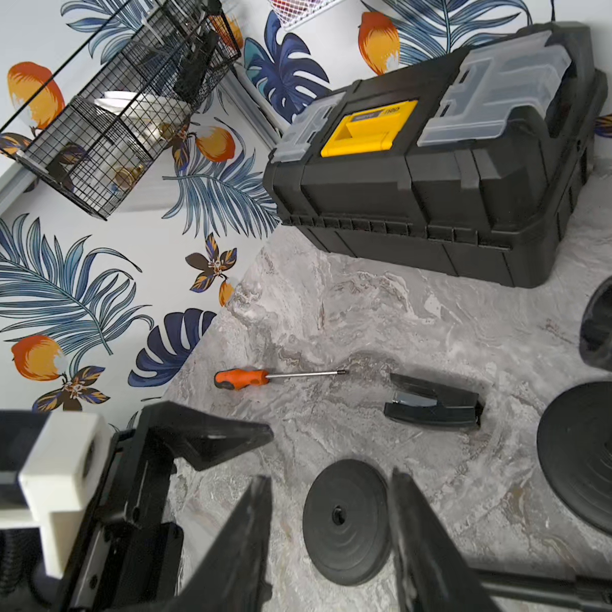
Operator: What's the spacing between the jaw tips and the smaller black disc at pixel 346,506? Report lengths in cm. Answer in a sentence.
Robot: From the fingertips, the distance to the smaller black disc at pixel 346,506 comes to 31.6 centimetres.
